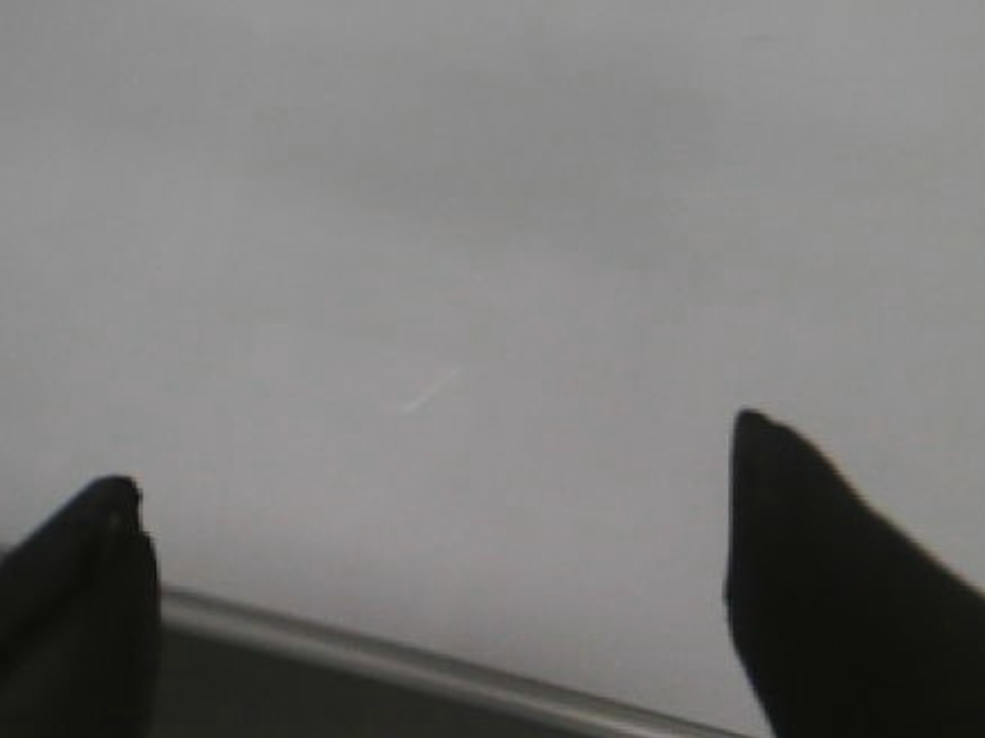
How far forward until the jaws are level with the whiteboard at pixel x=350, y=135?
A. 66 millimetres
B. 233 millimetres
C. 35 millimetres
D. 124 millimetres
B
Is the target, the whiteboard, left or right of where the fingers are?
A. right
B. left
B
